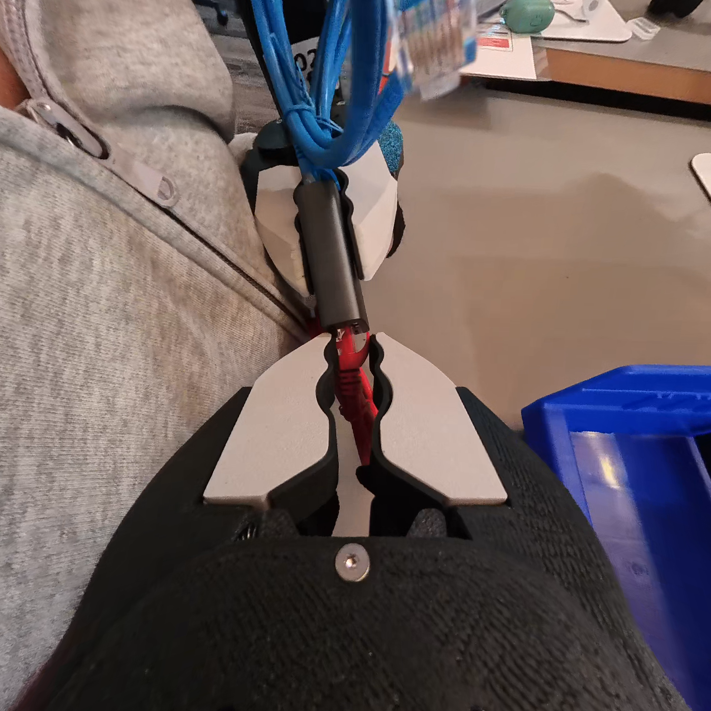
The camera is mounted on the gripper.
The distance from the camera to the point at (337, 319) comes out to 11.8 centimetres.
The distance from the camera to the point at (30, 587) comes out to 6.3 centimetres.
A string stretched from the point at (624, 461) to the slim dark grey metal switch at pixel (327, 254) would measure 27.4 centimetres.
The actual distance between the point at (707, 81) and the point at (120, 200) is close to 67.6 centimetres.
From where the picture was taken, the slim dark grey metal switch at pixel (327, 254) is about 12.0 centimetres away.
Seen from the camera, the point at (120, 200) lies at a depth of 8.5 centimetres.
The z-distance from the camera to the point at (287, 471) is 6.9 centimetres.
